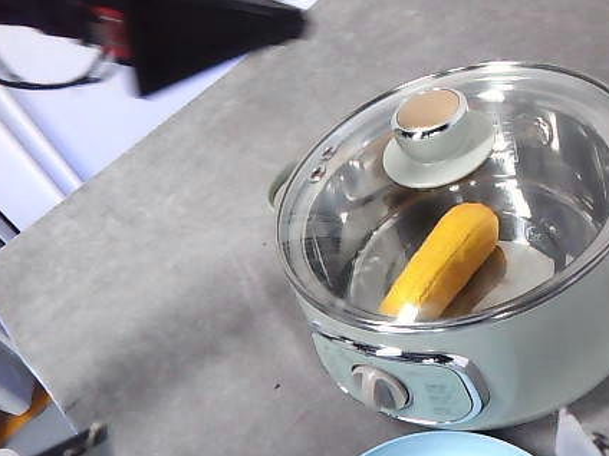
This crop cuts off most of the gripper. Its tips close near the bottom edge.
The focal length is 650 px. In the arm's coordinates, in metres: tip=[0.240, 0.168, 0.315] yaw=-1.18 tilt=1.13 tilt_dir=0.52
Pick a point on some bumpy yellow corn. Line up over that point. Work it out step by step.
Bumpy yellow corn: pixel (463, 240)
Going straight down, the gripper lands: below the picture
Offset right in the picture ~ 0.034 m
Offset up in the picture ~ 0.281 m
Picture right, in the arm's axes = (cos(yaw), sin(yaw)) = (cos(-1.18), sin(-1.18)) = (0.381, -0.925)
Picture up, in the arm's axes = (-sin(yaw), cos(yaw)) = (0.925, 0.381)
Move = offset right * picture right + offset up * picture up = 0.034 * (0.381, -0.925) + 0.281 * (0.925, 0.381) = (0.273, 0.076) m
New position = tip + move = (0.240, 0.168) + (0.273, 0.076) = (0.513, 0.244) m
Distance to move = sqrt(0.273**2 + 0.076**2) = 0.283 m
Lined up before the move (within 0.02 m)? 0.283 >= 0.02, so no
